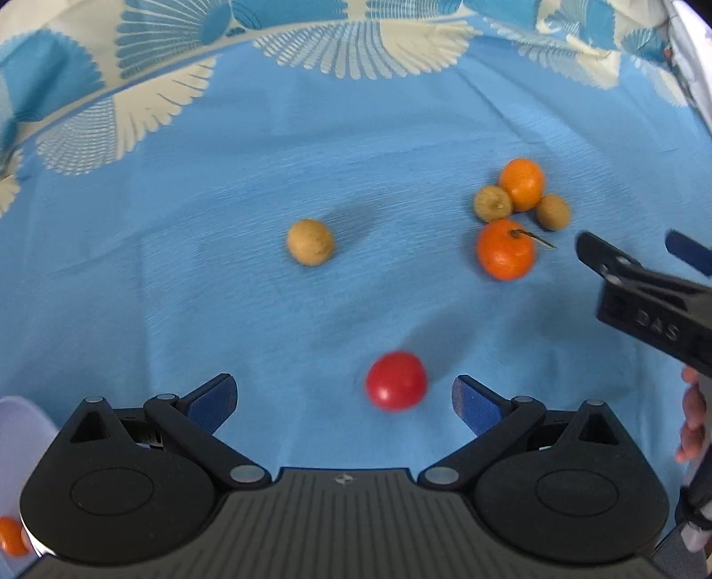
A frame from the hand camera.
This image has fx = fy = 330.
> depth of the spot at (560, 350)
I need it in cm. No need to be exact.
17 cm
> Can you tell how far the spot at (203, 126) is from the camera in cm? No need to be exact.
24 cm
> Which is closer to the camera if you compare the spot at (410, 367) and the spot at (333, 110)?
the spot at (410, 367)
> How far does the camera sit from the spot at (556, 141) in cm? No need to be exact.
22 cm
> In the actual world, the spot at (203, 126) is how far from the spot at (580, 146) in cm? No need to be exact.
33 cm
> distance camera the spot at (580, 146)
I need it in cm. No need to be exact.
21 cm
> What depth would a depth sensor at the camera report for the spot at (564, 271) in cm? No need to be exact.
19 cm
